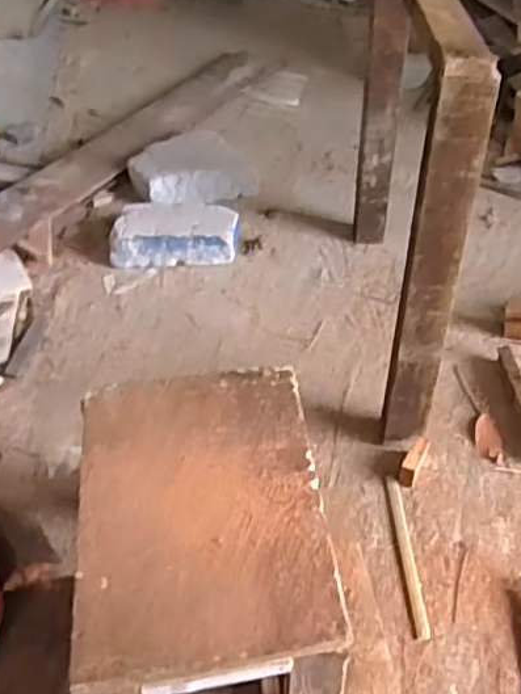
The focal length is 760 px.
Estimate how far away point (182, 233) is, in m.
1.292
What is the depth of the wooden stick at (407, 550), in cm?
93.7
